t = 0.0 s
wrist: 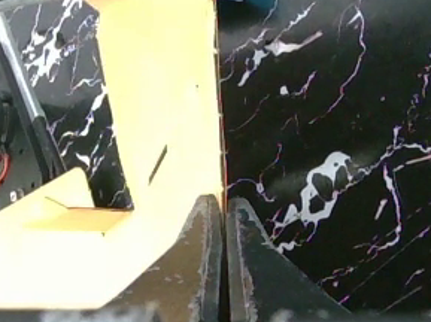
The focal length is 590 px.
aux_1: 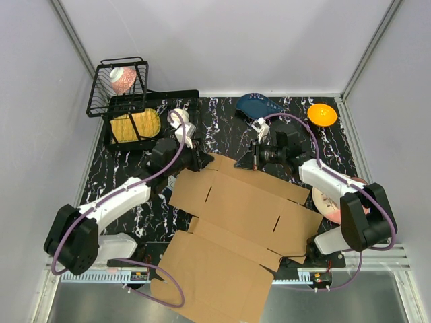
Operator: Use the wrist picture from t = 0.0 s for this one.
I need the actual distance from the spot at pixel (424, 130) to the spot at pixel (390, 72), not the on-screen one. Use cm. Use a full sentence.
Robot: Between the spot at pixel (424, 130) and the spot at pixel (390, 72), the distance is 3.5 cm.
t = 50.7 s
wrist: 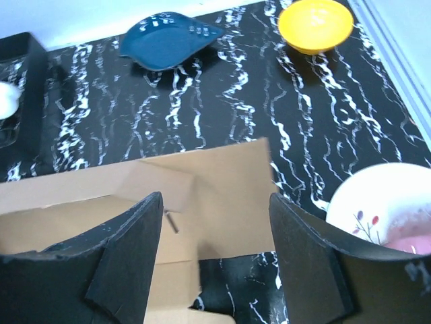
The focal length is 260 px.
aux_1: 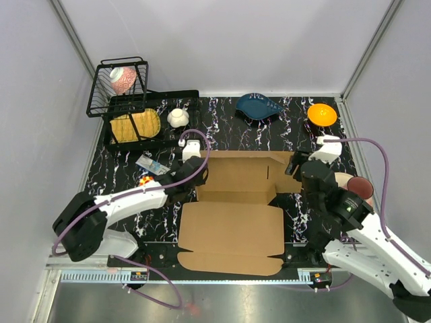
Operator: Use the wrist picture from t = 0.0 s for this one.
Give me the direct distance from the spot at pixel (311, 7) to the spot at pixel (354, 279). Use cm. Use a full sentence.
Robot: The spot at pixel (311, 7) and the spot at pixel (354, 279) are 15.1 cm apart.
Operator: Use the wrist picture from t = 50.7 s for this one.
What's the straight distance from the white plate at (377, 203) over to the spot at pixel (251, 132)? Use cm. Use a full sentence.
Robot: A straight line from the white plate at (377, 203) to the spot at pixel (251, 132) would be 21.6 cm long.
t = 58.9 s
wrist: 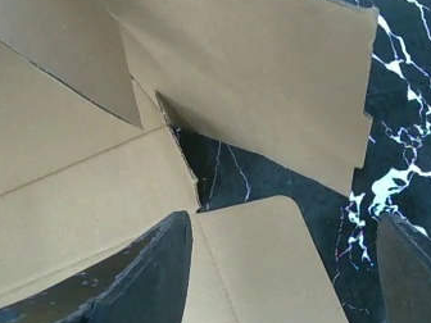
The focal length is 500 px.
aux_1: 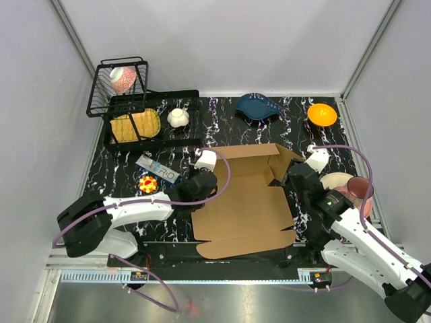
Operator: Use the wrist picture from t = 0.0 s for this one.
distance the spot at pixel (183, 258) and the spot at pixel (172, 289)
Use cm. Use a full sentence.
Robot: In the real scene, the spot at pixel (183, 258) and the spot at pixel (172, 289) are separated by 1.4 cm, point to point.
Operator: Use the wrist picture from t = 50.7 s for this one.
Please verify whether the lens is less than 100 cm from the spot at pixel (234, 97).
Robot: Yes.
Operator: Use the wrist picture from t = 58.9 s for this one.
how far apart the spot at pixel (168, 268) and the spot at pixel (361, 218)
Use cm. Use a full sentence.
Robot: Measured point to point, the spot at pixel (168, 268) and the spot at pixel (361, 218) are 18.3 cm apart.
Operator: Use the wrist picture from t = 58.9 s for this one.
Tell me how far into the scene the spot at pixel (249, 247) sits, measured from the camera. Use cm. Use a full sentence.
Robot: From where the picture was taken, the spot at pixel (249, 247) is about 29.7 cm away.
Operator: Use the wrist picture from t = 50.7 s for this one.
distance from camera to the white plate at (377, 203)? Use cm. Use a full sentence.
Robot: The estimated depth of the white plate at (377, 203) from the camera is 36.8 cm.
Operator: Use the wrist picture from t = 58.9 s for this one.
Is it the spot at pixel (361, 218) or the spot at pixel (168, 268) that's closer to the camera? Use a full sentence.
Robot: Between the spot at pixel (361, 218) and the spot at pixel (168, 268), the one more in the foreground is the spot at pixel (168, 268).
